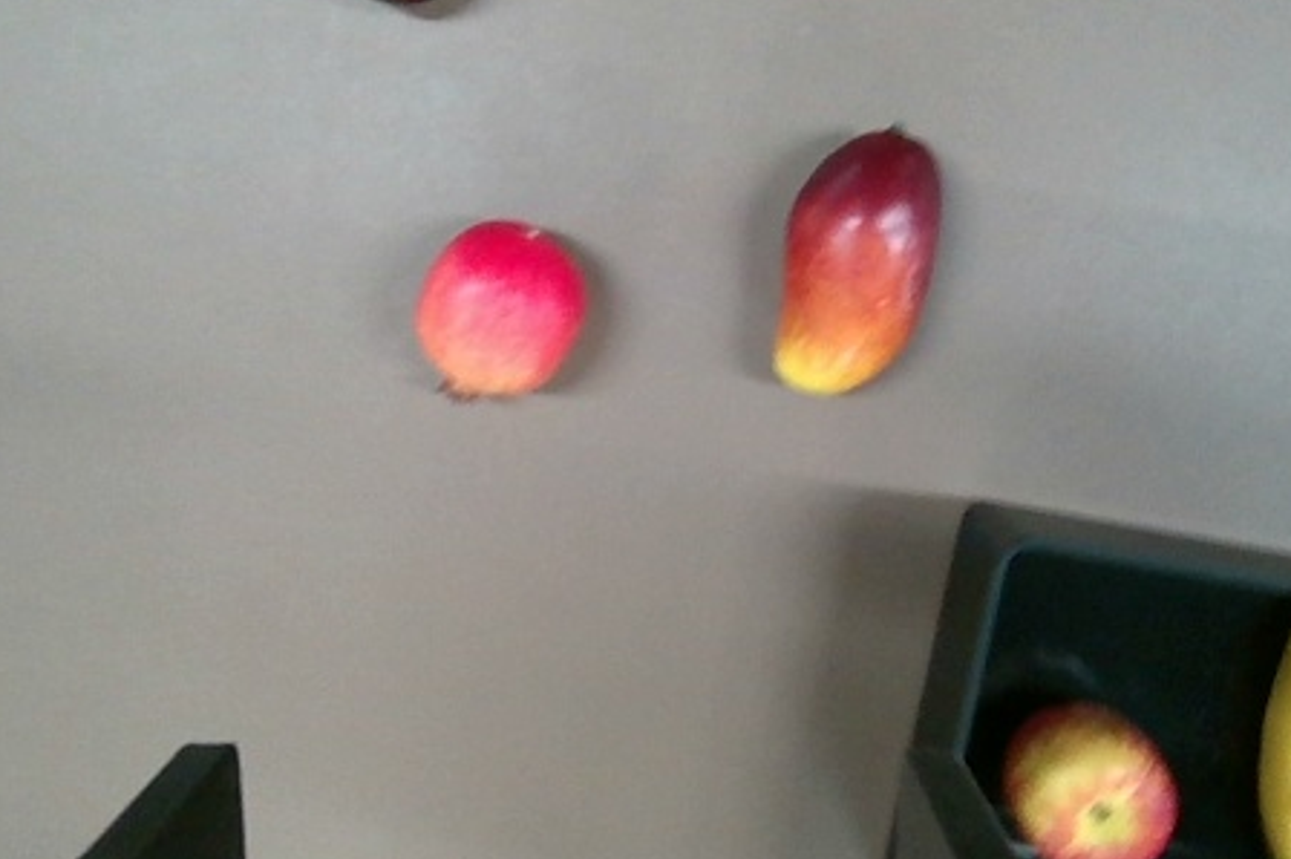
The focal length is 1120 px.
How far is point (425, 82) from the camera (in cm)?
54.0
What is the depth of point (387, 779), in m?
0.597
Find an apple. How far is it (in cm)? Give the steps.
Location: (1087, 788)
Edges: (1027, 837), (1151, 744)
Apparent size = sqrt((1151 - 1027)^2 + (837 - 744)^2) = 155 px
True size ≈ 7.1 cm
Depth = focal length * true size / apparent size = 1120 * 7.1 / 155 = 51.3 cm
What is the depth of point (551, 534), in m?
0.569
